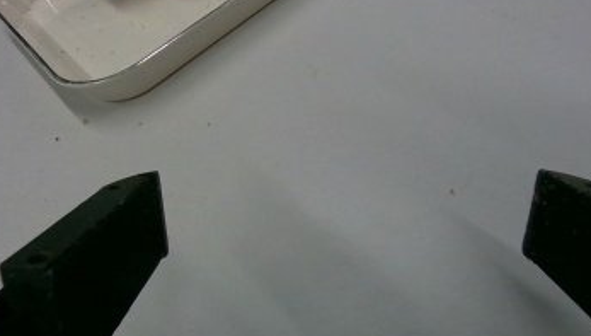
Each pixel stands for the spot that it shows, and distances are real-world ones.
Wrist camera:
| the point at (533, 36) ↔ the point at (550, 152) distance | 5.9 cm |
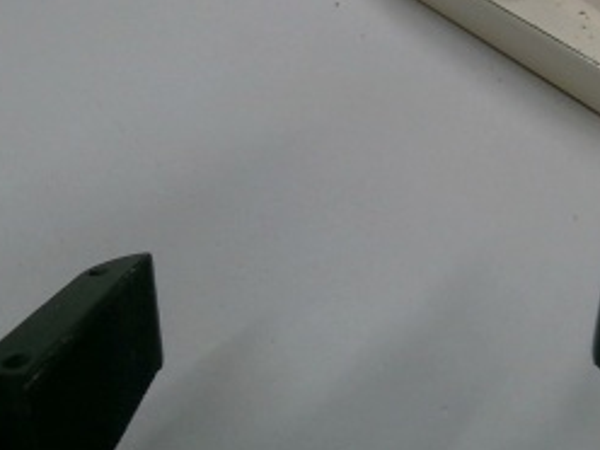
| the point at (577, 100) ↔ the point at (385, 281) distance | 10.4 cm |
